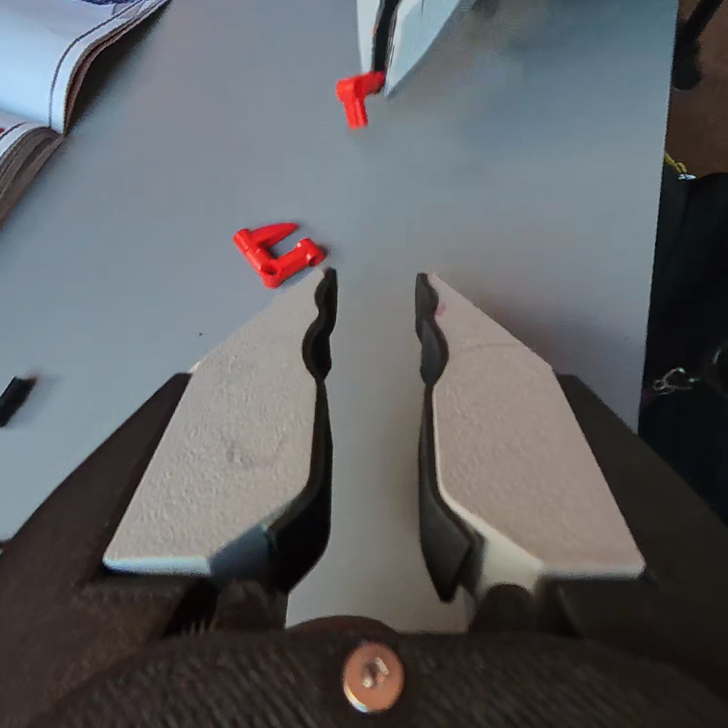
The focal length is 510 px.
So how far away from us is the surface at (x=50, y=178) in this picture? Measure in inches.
8in
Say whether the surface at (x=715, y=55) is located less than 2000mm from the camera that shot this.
yes
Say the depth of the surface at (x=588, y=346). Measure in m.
0.18m
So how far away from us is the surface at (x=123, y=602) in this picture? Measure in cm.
6cm
